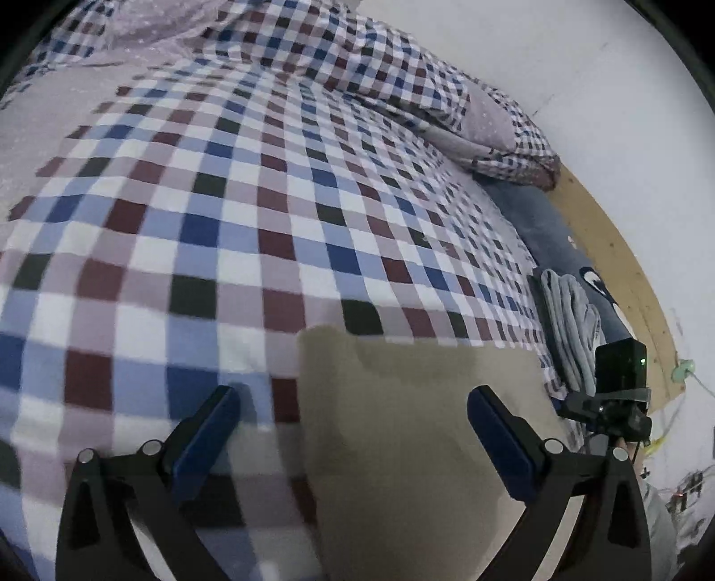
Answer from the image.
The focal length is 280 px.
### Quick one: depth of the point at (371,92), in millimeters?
It's about 449 mm away.

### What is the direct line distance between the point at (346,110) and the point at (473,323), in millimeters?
407 mm

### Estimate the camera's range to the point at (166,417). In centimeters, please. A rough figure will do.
Depth: 8 cm.

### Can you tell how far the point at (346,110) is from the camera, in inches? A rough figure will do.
It's roughly 15 in from the lens.

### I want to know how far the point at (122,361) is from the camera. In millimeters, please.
81 mm.

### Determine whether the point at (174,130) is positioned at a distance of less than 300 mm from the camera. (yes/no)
Yes

